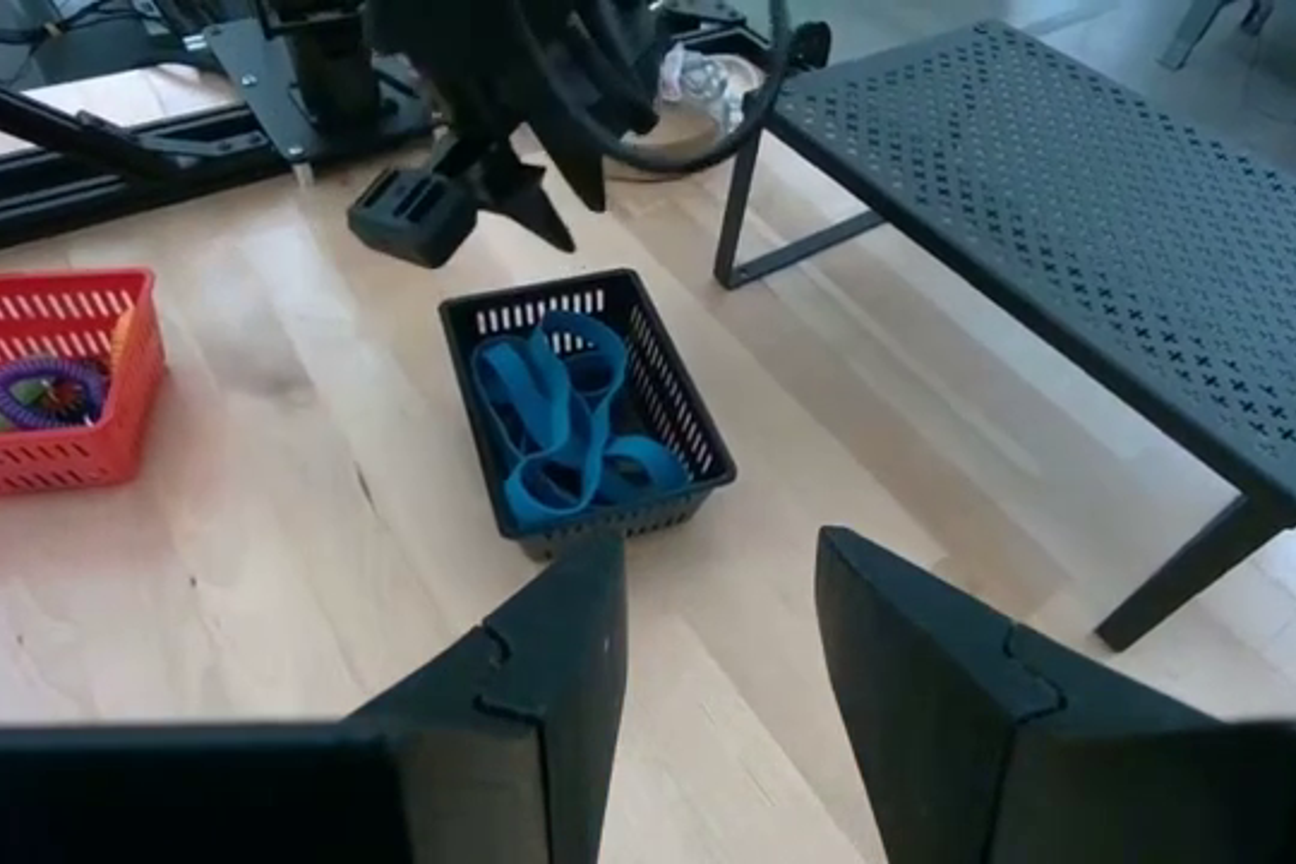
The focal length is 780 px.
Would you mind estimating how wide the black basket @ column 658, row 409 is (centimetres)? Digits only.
11.1
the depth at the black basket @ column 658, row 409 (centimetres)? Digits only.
42.5
